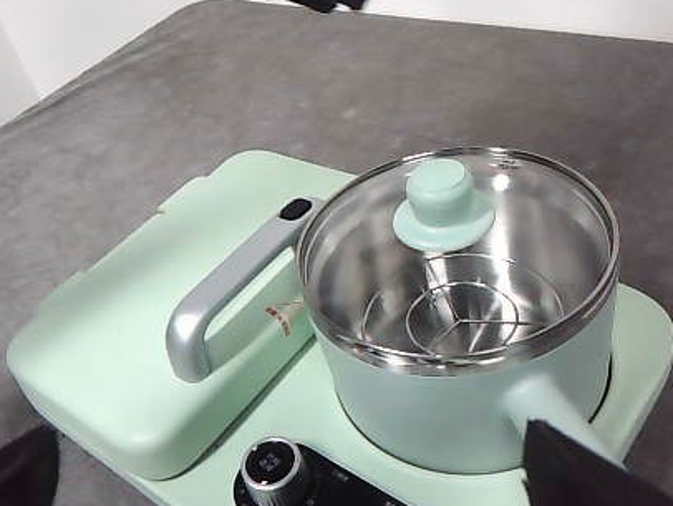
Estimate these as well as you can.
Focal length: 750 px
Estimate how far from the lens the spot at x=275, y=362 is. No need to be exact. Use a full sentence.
The distance from the camera to the spot at x=275, y=362 is 44 centimetres.
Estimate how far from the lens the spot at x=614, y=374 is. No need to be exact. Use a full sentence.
The distance from the camera to the spot at x=614, y=374 is 41 centimetres.
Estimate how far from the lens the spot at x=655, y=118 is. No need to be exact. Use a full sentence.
The distance from the camera to the spot at x=655, y=118 is 65 centimetres.
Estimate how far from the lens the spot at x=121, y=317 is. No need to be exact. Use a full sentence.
The distance from the camera to the spot at x=121, y=317 is 47 centimetres.
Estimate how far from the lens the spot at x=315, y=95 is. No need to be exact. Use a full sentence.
The distance from the camera to the spot at x=315, y=95 is 82 centimetres.
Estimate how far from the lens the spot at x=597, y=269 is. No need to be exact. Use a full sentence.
The distance from the camera to the spot at x=597, y=269 is 35 centimetres.
